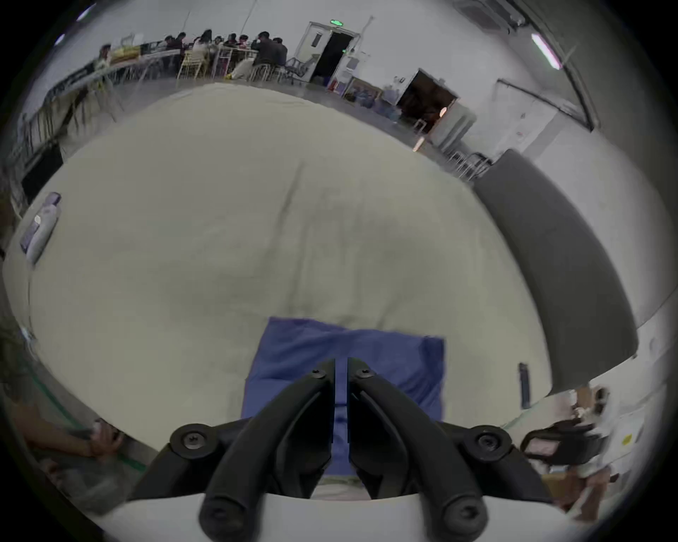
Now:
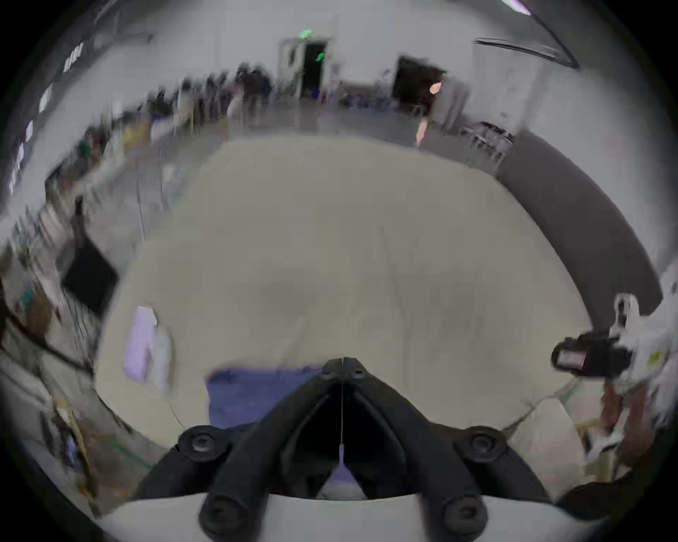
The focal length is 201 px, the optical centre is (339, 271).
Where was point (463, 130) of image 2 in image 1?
[456, 154]
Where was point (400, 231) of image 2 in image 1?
[331, 175]
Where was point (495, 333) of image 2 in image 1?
[425, 323]
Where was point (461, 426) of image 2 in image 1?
hidden
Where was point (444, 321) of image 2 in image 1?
[345, 278]
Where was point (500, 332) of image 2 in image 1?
[433, 325]
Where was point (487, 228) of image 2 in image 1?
[445, 215]
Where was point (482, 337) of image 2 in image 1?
[402, 321]
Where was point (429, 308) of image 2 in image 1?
[327, 255]
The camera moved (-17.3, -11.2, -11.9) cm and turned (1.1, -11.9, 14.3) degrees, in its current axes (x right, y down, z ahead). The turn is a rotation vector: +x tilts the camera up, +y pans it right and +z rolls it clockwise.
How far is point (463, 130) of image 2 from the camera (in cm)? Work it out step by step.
Match in image 1: (456, 154)
Lens distortion: too large to triangulate
Depth ~ 416.2 cm
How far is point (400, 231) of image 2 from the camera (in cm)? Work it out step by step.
Match in image 1: (331, 175)
Lens distortion: too large to triangulate
Depth ~ 60.6 cm
